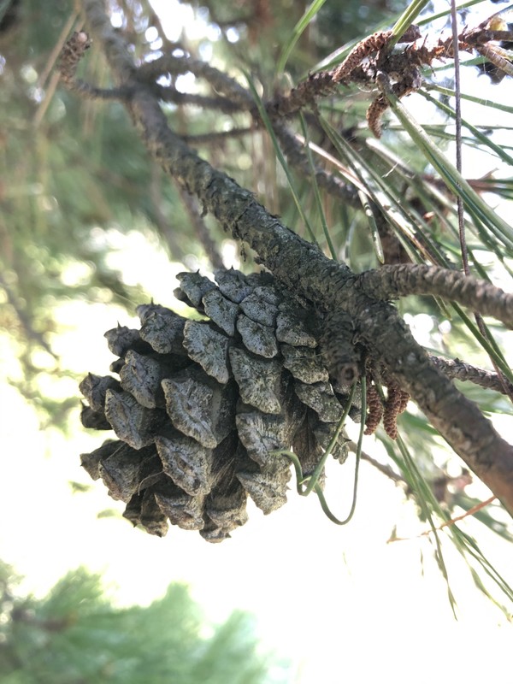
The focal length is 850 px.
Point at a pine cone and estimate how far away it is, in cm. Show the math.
Position in the image: (211, 406)
Edge pixels: (124, 514), (298, 303)
Span in pixels = √((298 − 124)² + (514 − 303)²) = 273 px
Real span ≈ 7.3 cm
Distance = focal length × real span / span in pixels = 850 × 7.3 / 273 = 22.7 cm
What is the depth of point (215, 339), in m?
0.226
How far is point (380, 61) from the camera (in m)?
0.222
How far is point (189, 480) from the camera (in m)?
0.217
